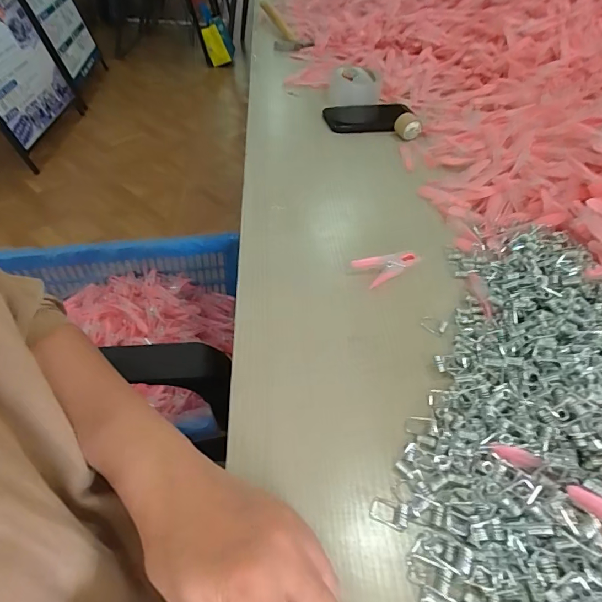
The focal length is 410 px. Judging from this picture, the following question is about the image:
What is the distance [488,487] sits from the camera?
288mm

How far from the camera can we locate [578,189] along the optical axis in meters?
0.466

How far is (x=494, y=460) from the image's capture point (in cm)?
29.5

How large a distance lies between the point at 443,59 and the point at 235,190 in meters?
0.963

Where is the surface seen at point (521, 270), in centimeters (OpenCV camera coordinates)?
(22.2, -3.2, 41.8)

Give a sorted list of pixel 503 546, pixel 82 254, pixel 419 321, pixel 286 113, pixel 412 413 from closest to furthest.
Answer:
pixel 503 546, pixel 412 413, pixel 419 321, pixel 286 113, pixel 82 254

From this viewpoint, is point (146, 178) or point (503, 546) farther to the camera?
point (146, 178)

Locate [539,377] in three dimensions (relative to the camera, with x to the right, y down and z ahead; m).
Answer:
(0.187, 0.059, 0.334)

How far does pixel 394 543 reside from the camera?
27.4 centimetres

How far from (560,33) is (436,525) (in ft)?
2.833

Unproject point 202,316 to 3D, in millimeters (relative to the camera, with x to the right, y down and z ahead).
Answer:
(-219, 31, 905)

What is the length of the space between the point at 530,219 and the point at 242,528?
43.1cm

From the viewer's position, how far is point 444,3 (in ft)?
2.594

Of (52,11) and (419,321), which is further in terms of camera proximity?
(52,11)

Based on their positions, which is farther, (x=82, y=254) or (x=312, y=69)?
(x=82, y=254)

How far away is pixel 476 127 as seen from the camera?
23.91 inches

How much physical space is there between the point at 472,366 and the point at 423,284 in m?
0.101

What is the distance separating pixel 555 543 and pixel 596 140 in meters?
0.450

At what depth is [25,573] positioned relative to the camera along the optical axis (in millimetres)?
182

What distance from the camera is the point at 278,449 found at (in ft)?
1.017

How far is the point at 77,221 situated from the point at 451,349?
5.054 feet

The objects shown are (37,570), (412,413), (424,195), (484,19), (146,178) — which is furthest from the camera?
(146,178)

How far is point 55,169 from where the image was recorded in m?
1.549
